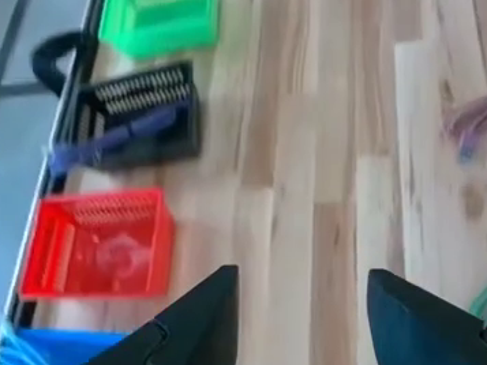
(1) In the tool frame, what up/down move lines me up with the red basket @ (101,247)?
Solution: 149 millimetres down
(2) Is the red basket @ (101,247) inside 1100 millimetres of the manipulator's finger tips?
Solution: Yes
